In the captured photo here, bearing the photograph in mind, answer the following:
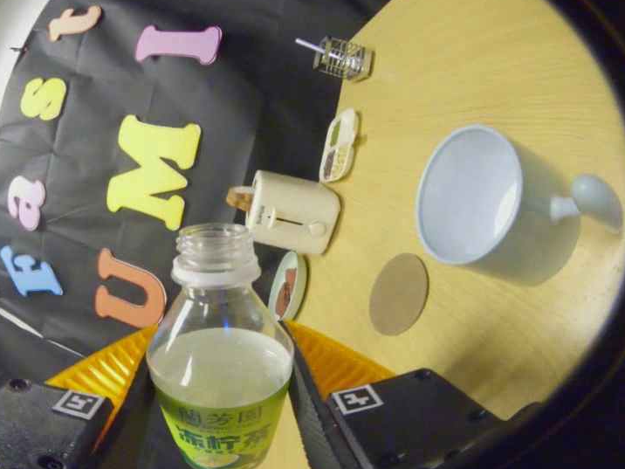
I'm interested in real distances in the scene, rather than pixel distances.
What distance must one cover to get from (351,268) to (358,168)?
0.216 m

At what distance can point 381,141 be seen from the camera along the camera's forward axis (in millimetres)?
465

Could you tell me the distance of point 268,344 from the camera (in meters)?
0.095

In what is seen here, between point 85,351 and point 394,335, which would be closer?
point 394,335

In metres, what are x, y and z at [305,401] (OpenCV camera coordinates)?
(0.004, 0.064, 0.080)

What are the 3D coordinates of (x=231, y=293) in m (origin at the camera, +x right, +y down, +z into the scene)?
(-0.027, 0.024, 0.093)

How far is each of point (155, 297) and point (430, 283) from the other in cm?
84.2

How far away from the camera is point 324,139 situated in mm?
730

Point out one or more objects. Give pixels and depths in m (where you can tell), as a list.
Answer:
- open bottle [219,344]: 0.086 m
- cup [471,196]
- coaster [399,293]: 0.338 m
- table [493,48]

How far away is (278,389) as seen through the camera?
9.0 cm

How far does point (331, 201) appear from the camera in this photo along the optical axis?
0.511 meters

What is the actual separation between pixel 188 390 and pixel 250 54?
2.775 ft

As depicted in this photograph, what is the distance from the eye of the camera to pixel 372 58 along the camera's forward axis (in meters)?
0.494

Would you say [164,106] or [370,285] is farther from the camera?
[164,106]

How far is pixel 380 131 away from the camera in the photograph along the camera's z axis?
47.0 centimetres

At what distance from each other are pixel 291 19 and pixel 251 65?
0.228 m

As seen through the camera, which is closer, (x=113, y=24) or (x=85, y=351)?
(x=113, y=24)

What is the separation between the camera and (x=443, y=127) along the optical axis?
29.9cm
